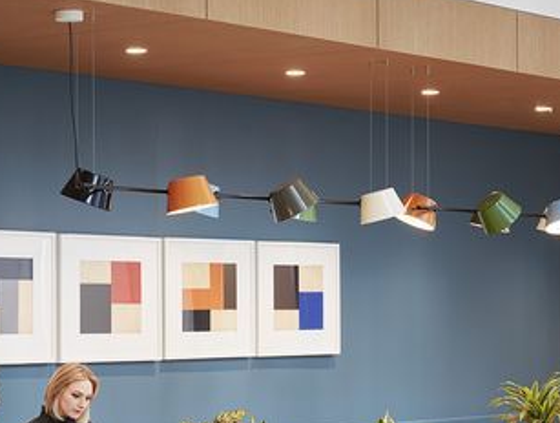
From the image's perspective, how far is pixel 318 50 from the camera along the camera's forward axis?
28.2 ft

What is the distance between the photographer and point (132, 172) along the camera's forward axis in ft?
31.7

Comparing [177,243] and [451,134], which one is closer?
[177,243]

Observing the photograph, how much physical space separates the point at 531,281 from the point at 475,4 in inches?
156

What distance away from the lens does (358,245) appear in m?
11.3

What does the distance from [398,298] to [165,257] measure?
7.34 feet

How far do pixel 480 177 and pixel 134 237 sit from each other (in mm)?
3349

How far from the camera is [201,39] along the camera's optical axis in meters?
8.25

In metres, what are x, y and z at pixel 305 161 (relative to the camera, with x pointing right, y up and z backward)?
(0.15, 0.30, -10.83)

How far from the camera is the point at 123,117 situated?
9.66 metres

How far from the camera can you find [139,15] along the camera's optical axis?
24.8ft

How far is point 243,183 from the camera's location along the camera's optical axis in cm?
1039

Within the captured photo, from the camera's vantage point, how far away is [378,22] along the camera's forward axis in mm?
8548

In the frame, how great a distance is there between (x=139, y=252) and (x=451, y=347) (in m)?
3.06

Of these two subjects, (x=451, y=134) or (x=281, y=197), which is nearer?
(x=281, y=197)

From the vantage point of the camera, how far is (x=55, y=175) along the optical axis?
9.27 metres

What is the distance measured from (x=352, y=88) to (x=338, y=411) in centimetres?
212

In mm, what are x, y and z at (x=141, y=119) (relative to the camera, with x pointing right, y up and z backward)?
(-745, 494, -9762)

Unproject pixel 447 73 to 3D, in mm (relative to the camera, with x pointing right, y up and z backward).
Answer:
(879, 720, -9544)

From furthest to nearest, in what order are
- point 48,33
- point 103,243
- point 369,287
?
point 369,287 → point 103,243 → point 48,33

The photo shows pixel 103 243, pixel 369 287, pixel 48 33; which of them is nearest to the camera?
pixel 48 33

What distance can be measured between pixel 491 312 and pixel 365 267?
1409 millimetres

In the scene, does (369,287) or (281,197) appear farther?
(369,287)
